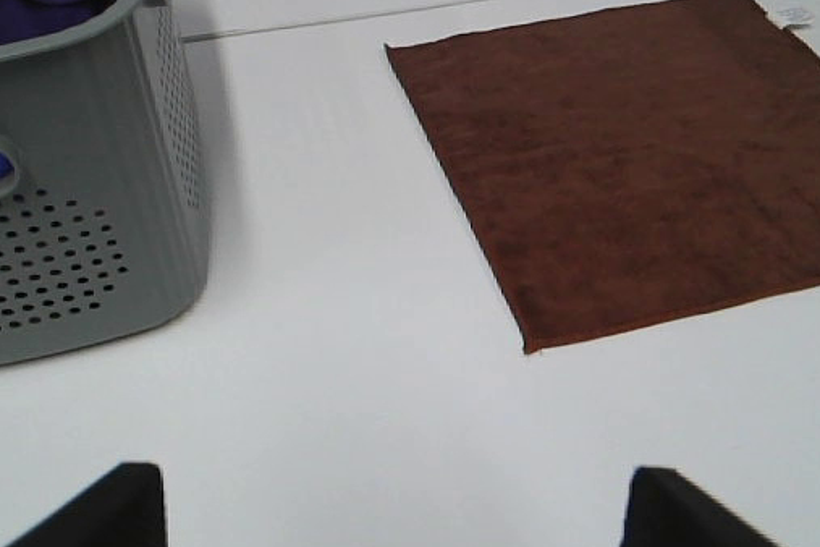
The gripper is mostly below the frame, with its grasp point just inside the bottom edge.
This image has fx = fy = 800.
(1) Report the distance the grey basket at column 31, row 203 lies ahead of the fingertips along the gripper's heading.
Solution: around 27.4 cm
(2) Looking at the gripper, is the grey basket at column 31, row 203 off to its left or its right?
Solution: left
